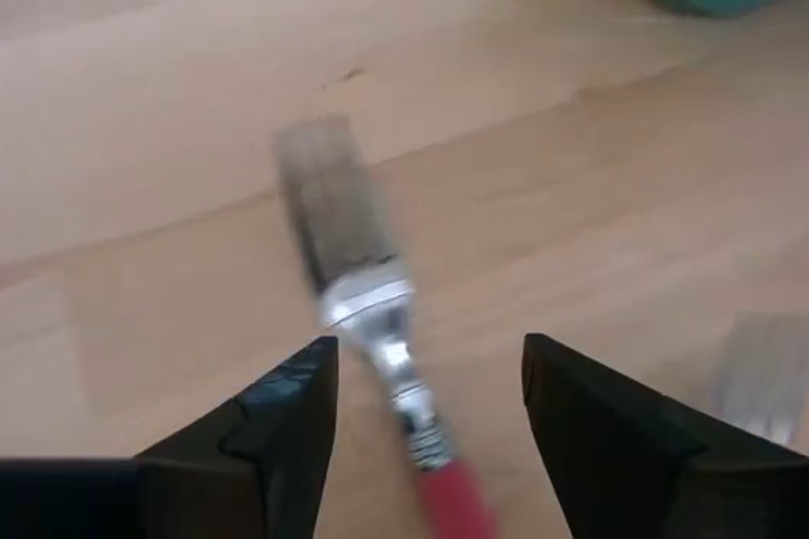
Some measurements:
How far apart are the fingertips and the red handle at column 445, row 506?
1.5 inches
